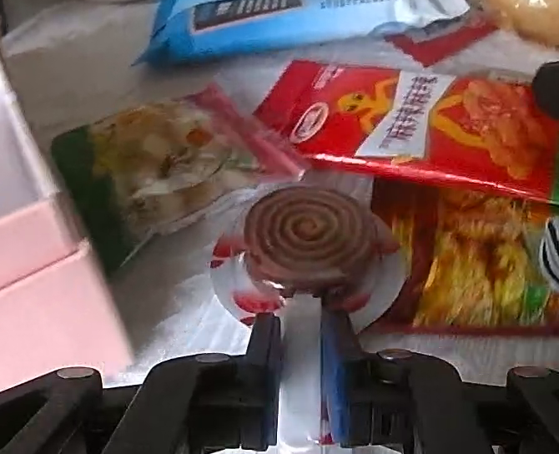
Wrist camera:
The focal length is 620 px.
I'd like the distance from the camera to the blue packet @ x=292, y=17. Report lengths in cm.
Roughly 25.8 cm.
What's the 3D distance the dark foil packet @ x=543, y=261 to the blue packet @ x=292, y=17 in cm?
Around 14.9 cm, point to point.
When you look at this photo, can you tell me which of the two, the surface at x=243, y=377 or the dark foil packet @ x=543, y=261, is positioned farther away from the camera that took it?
The dark foil packet @ x=543, y=261 is the farther one.
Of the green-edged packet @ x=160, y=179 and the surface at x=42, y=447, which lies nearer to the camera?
That would be the surface at x=42, y=447.
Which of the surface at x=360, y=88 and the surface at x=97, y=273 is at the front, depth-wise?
Pretty sure it's the surface at x=97, y=273.
